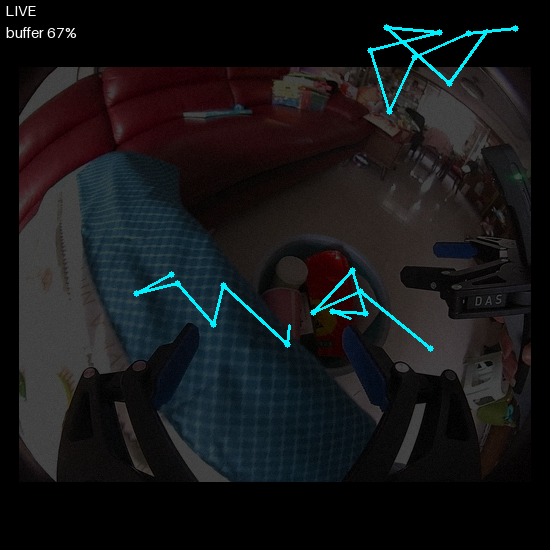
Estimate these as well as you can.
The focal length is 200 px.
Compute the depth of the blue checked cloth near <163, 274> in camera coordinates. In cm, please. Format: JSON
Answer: {"estimate_cm": 18.4}
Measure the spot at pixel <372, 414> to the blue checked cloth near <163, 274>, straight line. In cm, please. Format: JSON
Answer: {"estimate_cm": 81.2}
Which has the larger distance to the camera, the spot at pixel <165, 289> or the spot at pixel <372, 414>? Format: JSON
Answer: {"estimate": "spot at pixel <372, 414>"}
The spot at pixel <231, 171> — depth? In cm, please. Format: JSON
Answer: {"estimate_cm": 53.4}
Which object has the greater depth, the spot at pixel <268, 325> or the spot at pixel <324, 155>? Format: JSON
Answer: {"estimate": "spot at pixel <324, 155>"}
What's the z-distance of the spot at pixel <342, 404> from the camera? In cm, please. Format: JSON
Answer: {"estimate_cm": 14.6}
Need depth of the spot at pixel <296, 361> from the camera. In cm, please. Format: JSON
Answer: {"estimate_cm": 16.4}
